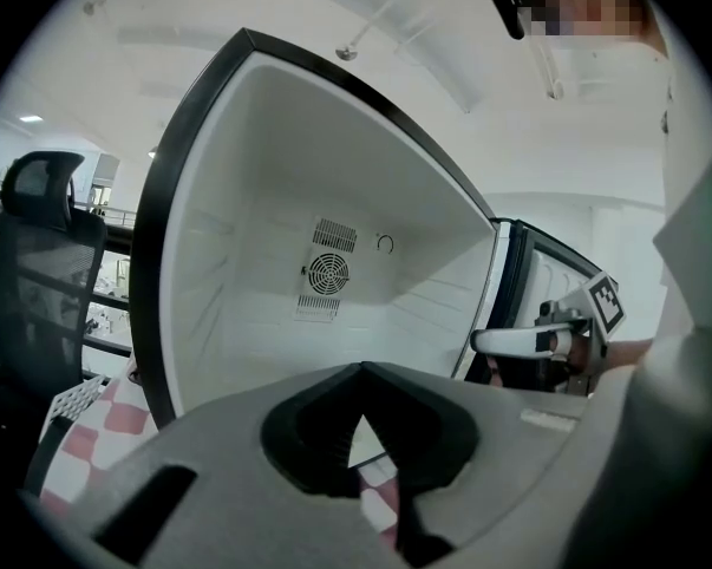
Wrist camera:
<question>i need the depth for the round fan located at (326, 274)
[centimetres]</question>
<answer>Roughly 35.5 cm from the viewpoint.</answer>
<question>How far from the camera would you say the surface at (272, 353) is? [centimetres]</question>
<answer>Close to 33.4 cm.</answer>
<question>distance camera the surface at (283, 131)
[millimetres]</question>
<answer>Roughly 126 mm from the viewpoint.</answer>
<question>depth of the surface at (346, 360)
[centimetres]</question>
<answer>43.7 cm or so.</answer>
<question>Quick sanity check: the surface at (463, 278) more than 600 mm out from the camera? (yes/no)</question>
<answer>No</answer>
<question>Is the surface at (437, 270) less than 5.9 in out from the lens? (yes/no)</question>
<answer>No</answer>
